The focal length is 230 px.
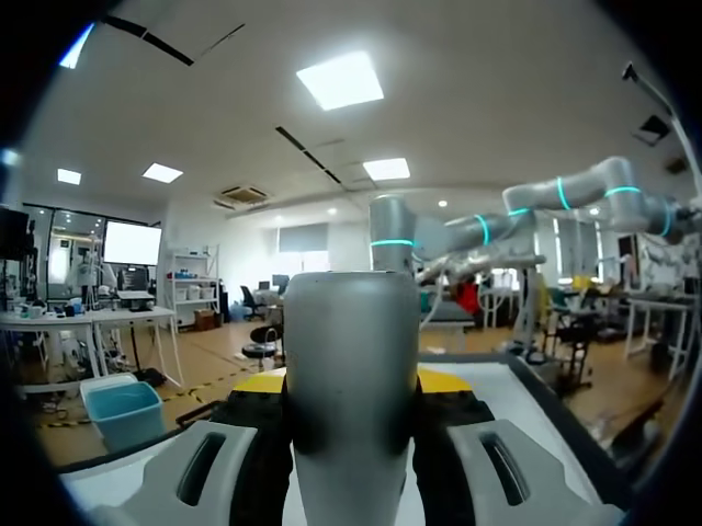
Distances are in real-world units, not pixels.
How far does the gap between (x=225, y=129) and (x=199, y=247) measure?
3207 mm

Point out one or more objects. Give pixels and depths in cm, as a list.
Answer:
- probe (351, 374): 6.9 cm

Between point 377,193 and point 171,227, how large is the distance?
419.9 cm

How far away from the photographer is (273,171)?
10.277ft

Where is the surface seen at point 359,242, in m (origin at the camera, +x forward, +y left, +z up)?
(5.411, -0.061, 0.669)

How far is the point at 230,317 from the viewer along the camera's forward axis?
474.6 cm

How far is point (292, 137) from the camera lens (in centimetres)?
230.7

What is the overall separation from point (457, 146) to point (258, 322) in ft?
16.621

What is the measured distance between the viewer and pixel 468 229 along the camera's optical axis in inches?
23.20

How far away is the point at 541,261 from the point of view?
5.133 feet

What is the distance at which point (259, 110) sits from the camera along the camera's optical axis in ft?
5.675

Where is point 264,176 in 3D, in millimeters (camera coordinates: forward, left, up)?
(3285, 1460, 1505)

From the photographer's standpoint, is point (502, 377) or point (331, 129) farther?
point (331, 129)

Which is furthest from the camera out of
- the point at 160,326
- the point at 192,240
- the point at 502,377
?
the point at 192,240

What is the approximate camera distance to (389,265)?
1.691ft

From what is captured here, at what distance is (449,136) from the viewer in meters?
2.245

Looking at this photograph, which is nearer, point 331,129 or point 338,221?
point 331,129

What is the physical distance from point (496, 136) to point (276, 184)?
341.2 centimetres
